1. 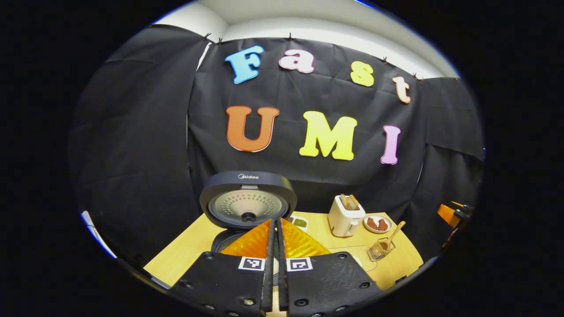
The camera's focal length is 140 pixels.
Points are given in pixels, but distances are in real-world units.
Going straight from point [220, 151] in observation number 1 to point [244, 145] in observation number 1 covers six inches.
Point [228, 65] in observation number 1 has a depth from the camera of twenty-six inches.
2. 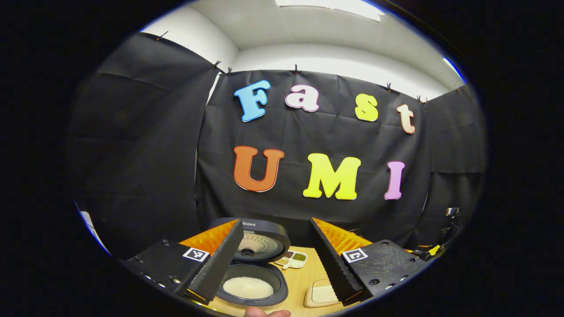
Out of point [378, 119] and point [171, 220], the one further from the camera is point [378, 119].
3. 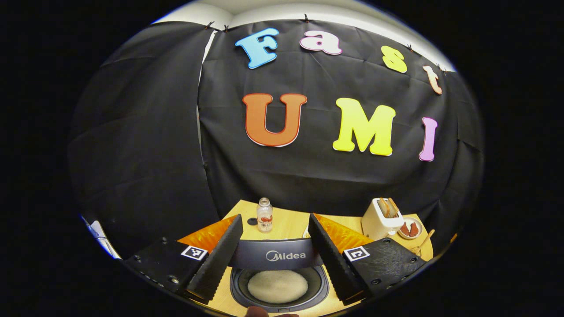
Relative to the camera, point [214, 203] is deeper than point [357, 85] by fourteen inches.
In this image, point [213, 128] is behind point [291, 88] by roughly four inches.
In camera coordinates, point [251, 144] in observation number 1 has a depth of thirty-one inches.
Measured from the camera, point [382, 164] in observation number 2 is twenty-eight inches away.
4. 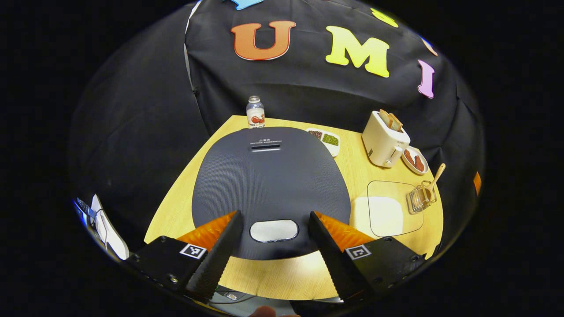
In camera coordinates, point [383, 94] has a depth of twenty inches.
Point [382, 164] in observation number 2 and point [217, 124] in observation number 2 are forty-three inches apart.
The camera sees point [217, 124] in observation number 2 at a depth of thirty-three inches.
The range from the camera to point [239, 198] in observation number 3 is thirty-two inches.
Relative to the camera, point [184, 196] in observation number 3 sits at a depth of twenty-four inches.
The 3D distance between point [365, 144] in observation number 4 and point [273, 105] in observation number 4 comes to nineteen inches.
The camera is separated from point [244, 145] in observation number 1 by thirty-one inches.
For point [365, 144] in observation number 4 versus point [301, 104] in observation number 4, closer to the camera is point [365, 144] in observation number 4.
